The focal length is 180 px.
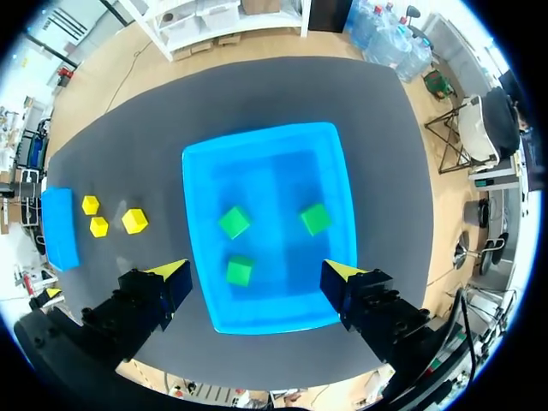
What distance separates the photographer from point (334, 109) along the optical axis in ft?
0.78

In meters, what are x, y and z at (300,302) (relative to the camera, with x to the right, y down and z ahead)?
(0.052, 0.143, 0.219)

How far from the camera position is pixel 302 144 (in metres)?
0.20

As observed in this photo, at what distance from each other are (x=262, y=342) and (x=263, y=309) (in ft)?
0.32

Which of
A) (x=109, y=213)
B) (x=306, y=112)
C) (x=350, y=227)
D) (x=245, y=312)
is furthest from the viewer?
(x=109, y=213)

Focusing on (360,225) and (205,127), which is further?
(205,127)

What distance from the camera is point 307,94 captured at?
0.24 m

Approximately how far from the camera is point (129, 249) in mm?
266

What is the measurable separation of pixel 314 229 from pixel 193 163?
0.512 feet

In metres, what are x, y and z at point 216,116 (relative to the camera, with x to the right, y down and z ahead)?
(-0.073, -0.129, 0.253)

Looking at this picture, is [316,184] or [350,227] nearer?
[350,227]

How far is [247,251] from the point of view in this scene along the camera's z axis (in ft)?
0.80

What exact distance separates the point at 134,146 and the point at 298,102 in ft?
0.98

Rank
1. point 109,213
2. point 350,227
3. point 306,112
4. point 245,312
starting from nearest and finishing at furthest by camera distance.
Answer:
point 350,227 → point 245,312 → point 306,112 → point 109,213

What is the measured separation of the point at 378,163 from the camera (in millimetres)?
233

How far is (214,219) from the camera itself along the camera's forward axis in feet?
0.77

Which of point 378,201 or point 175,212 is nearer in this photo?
point 378,201

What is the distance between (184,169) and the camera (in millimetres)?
182

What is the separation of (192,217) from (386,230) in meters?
0.27

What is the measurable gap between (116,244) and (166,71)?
147.6cm

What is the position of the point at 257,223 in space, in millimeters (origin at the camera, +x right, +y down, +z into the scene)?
(-8, 32, 242)

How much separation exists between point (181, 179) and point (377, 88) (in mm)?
373

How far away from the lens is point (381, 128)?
0.23 meters
